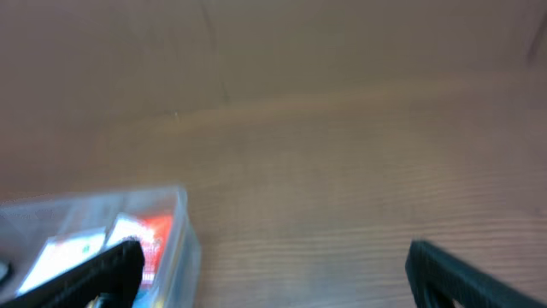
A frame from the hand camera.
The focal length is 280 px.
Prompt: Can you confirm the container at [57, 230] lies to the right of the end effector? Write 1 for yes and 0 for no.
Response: 0

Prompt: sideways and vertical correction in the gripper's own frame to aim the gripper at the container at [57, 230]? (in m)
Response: Go 0.283 m to the left and 0.172 m down.

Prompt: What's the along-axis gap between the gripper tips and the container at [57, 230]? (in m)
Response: 0.213 m ahead.

